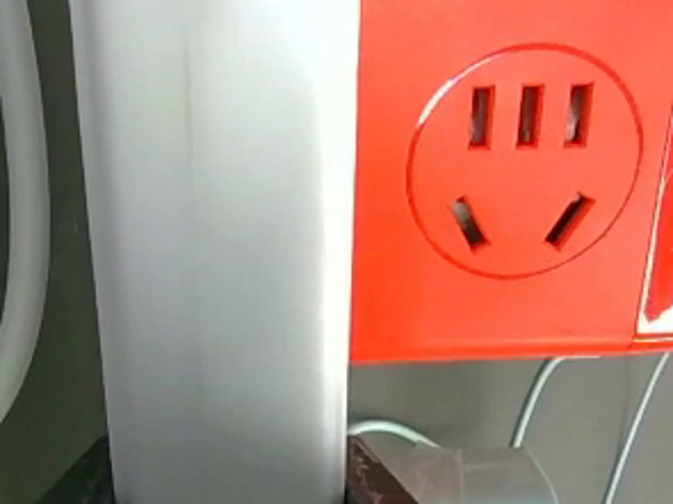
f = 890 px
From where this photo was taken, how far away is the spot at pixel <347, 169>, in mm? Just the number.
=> 104
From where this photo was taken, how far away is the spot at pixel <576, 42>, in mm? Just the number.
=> 123
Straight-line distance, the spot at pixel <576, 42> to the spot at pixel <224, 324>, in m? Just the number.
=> 0.060
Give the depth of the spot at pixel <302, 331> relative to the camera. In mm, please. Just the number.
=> 105
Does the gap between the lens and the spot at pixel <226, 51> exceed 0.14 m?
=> No
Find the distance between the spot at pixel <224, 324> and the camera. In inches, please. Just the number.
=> 4.1
